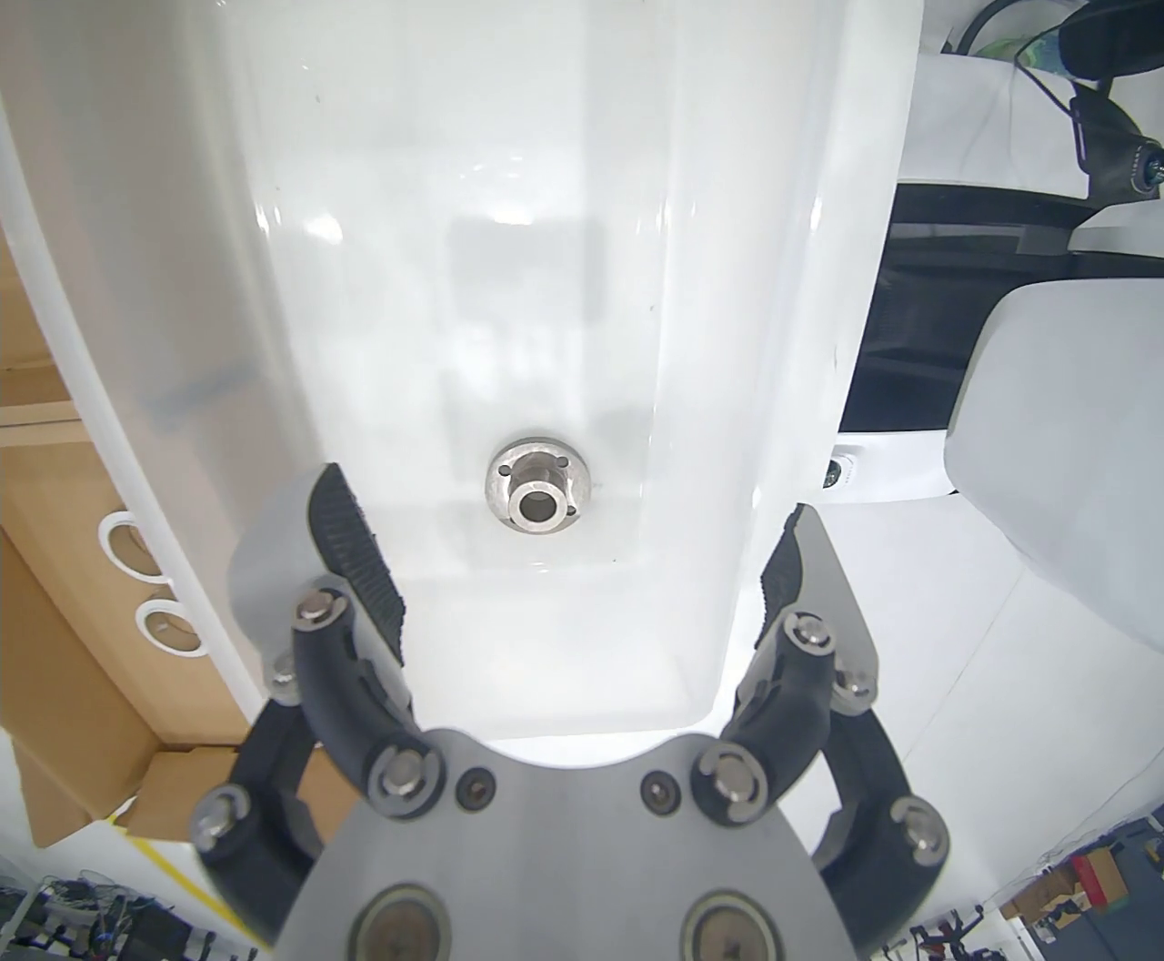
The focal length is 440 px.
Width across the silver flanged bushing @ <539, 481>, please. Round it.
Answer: About 2 in.
